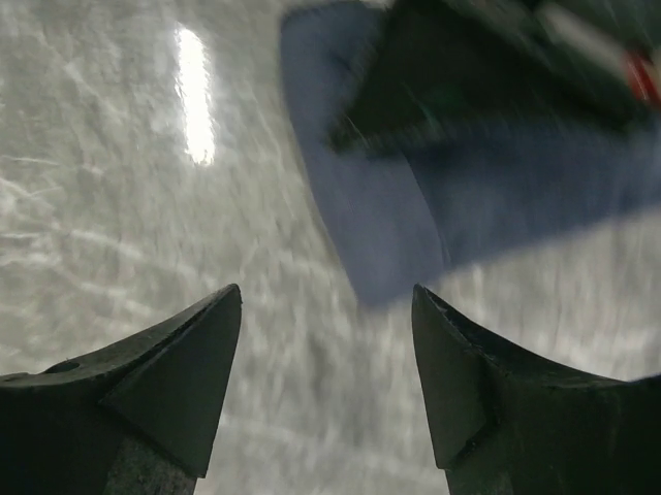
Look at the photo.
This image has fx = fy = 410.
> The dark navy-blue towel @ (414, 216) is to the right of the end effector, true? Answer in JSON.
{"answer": true}
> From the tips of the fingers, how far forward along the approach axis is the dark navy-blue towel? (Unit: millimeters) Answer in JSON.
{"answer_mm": 65}
